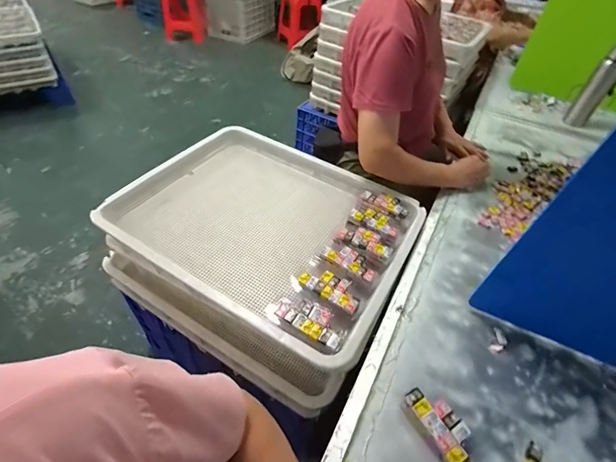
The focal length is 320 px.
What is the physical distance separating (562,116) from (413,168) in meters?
0.934

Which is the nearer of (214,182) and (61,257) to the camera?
(214,182)

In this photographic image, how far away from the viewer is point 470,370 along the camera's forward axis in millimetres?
544

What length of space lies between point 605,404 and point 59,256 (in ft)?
6.254

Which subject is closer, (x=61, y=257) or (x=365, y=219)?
(x=365, y=219)

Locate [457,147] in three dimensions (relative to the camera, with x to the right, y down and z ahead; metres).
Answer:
(0.470, -0.262, 1.018)

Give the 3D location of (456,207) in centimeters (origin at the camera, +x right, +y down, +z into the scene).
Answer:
(38.6, -6.0, 84.2)

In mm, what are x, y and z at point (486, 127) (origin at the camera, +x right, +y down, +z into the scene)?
(642, -373, 1170)

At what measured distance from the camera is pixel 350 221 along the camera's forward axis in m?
0.749

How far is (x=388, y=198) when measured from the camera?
81.3 cm

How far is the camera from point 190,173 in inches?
34.21

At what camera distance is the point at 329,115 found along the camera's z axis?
1.647 metres

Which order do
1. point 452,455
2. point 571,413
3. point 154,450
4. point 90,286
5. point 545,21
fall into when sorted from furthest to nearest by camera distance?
point 90,286
point 545,21
point 571,413
point 452,455
point 154,450

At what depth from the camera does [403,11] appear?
0.691 meters

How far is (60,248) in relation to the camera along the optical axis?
1501mm

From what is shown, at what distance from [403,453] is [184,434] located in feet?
1.142

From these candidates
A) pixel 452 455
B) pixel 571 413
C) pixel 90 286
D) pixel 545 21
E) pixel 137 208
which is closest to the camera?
pixel 452 455

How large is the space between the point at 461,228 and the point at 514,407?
398 mm

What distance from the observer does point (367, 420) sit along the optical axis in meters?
0.484

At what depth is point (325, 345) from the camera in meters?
0.538

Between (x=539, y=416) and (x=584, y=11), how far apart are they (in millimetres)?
1377

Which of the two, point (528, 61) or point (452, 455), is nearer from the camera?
point (452, 455)

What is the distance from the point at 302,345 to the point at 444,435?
9.29 inches
